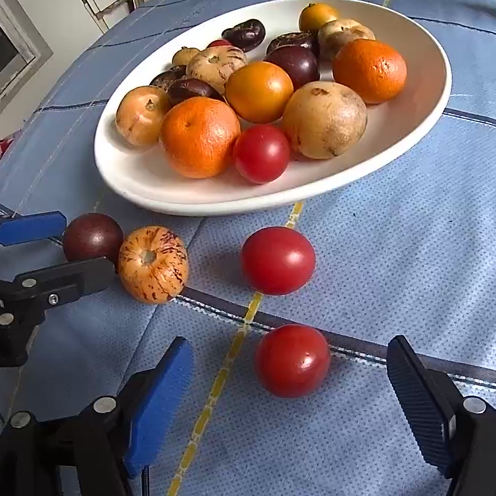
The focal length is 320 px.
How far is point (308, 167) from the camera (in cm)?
17.1
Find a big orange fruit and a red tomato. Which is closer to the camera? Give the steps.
Big orange fruit: at (259, 89), depth ≈ 15.6 cm
Red tomato: at (294, 354), depth ≈ 11.5 cm
Depths: 11.5 < 15.6
Answer: red tomato
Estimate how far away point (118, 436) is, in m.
0.065
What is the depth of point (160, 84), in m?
0.213
